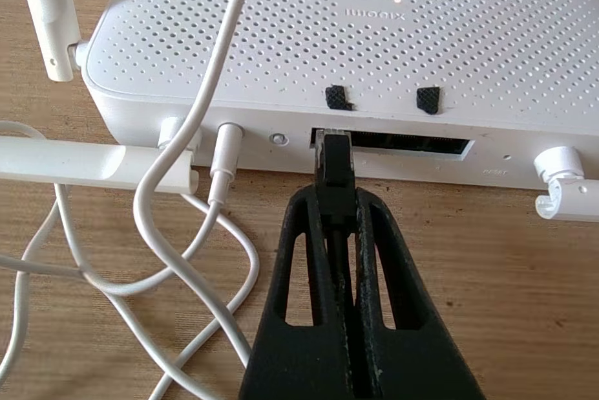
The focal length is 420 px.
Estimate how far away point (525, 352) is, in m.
0.133
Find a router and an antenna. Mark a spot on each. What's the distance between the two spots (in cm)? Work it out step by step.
Router: at (470, 74), depth ≈ 14.6 cm
Antenna: at (50, 3), depth ≈ 14.2 cm
Difference in the image plane ≈ 14.7 cm
Depth difference = 14.6 - 14.2 = 0.4 cm
Total distance = sqrt(difference in the image plane^2 + depth difference^2) = sqrt(14.7^2 + 0.4^2) = 14.7 cm
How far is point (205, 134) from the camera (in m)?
0.146
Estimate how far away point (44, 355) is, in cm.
12.8
